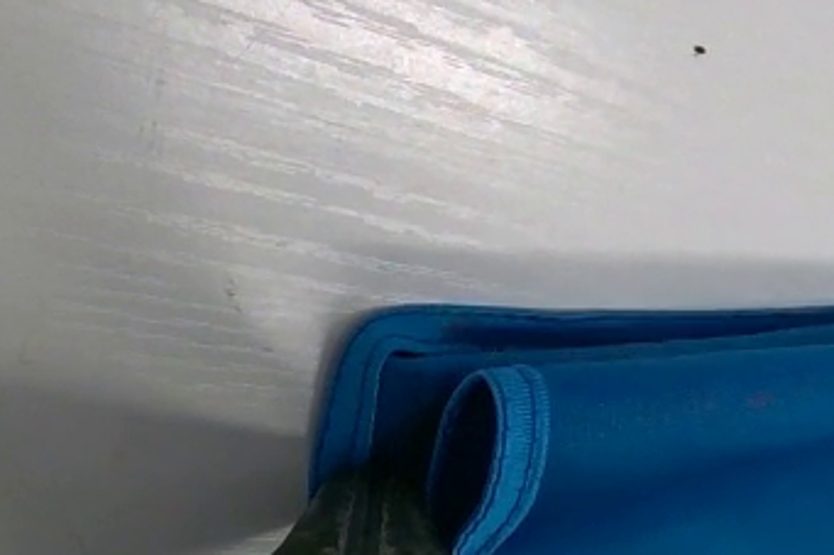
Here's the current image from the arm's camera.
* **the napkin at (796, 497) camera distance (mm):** 196
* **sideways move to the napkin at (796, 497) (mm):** right by 85
